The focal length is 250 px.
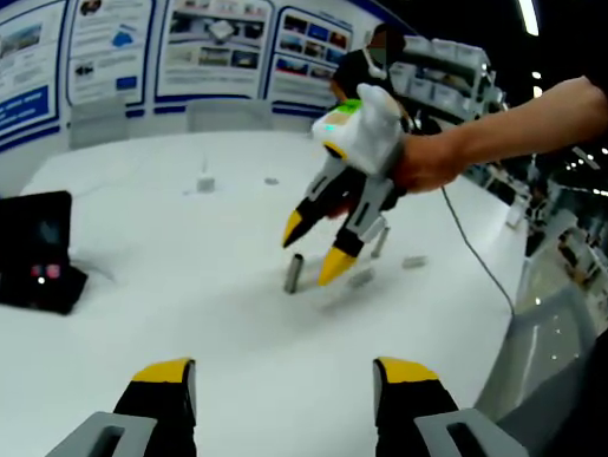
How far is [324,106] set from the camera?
2608 millimetres

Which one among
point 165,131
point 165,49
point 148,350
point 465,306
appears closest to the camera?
point 148,350

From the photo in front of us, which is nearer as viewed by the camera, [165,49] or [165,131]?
[165,49]

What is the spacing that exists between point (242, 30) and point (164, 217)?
83.51 inches

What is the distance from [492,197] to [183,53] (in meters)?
2.489

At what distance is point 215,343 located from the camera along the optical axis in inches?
8.98

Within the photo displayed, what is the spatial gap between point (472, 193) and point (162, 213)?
4.746 ft

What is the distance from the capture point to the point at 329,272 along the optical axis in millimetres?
248

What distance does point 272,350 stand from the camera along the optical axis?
238mm

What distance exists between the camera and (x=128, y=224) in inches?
13.79

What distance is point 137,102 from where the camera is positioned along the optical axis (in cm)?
147.8

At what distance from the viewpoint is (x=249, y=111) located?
1.082m

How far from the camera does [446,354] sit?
0.876 feet

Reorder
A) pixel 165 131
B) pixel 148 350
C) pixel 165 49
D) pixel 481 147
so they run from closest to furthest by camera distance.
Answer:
pixel 148 350, pixel 481 147, pixel 165 49, pixel 165 131

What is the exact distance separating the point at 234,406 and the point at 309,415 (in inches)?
2.76

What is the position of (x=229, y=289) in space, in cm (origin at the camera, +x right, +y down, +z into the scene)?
(-9.2, 7.6, 29.6)

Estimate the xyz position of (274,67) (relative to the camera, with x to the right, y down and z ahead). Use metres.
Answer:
(-0.241, -1.529, 2.017)

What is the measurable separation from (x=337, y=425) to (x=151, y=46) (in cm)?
226.8

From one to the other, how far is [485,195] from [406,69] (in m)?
2.153

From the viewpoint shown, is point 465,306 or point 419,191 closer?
point 419,191

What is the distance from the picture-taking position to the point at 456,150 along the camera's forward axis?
0.770ft

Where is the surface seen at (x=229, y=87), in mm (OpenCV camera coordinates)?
(-624, -1257, 1901)

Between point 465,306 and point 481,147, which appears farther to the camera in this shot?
point 465,306
